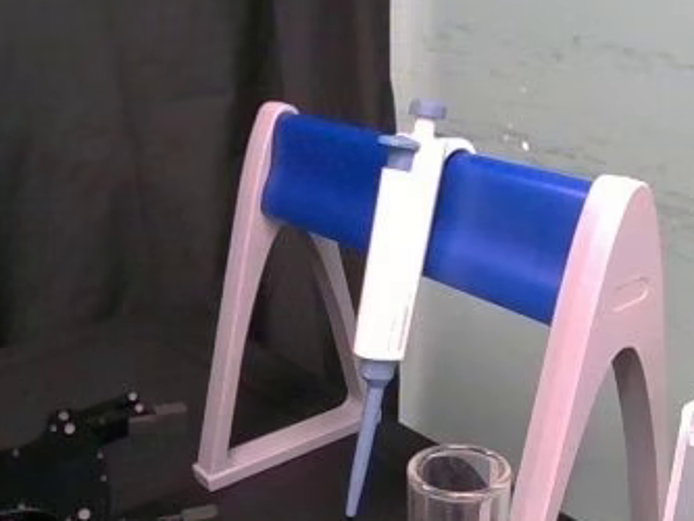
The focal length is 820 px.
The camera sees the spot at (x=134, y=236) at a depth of 35 in.
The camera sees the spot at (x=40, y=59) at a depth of 31 in.
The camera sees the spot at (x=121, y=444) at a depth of 26 in.
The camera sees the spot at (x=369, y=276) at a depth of 17 in.
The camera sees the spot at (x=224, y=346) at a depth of 23 in.
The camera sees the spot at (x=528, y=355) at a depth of 38 in.
